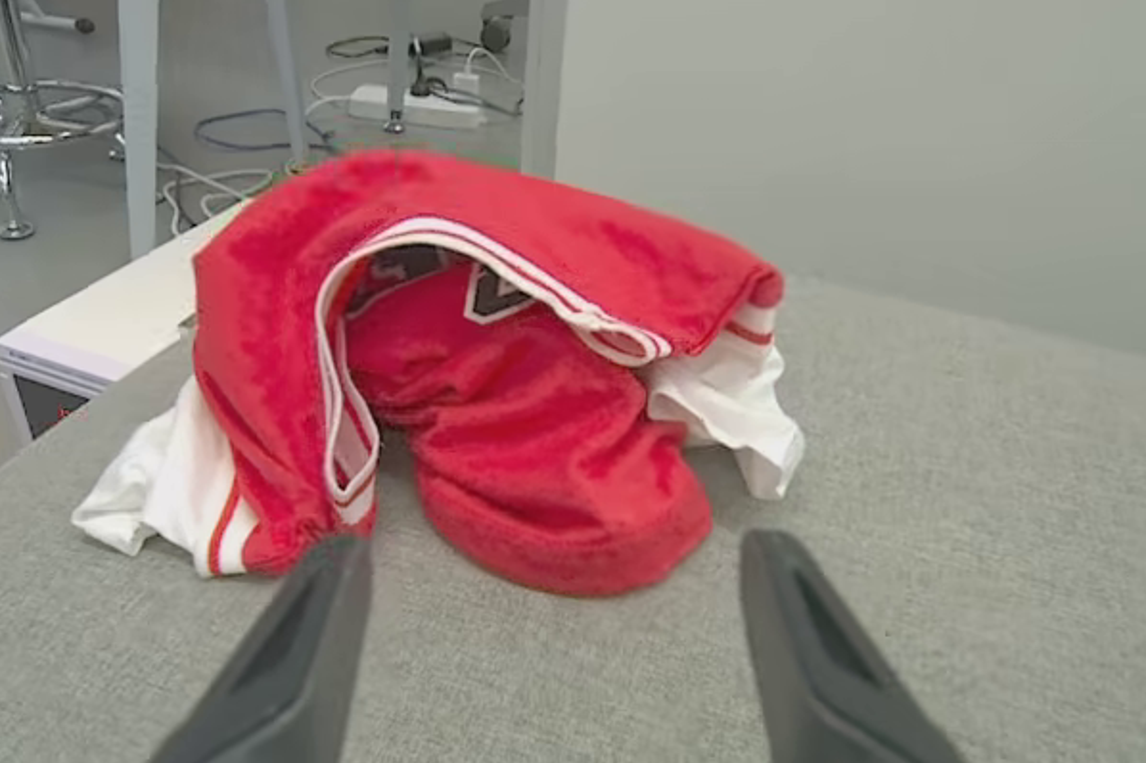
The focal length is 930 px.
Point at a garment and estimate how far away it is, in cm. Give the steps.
Position in the image: (453, 301)
Edges: (195, 357), (773, 387)
Apparent span = sqrt((773 - 195)**2 + (387 - 357)**2) = 579 px
Actual span ~ 17.9 cm
Depth = focal length * actual span / apparent span = 930 * 17.9 / 579 = 28.8 cm
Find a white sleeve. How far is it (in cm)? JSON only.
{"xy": [710, 392], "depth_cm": 28.0}
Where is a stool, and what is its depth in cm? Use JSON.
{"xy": [20, 114], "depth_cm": 126.3}
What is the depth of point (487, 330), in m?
0.266
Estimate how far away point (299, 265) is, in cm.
27.6
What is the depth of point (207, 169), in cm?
144.0
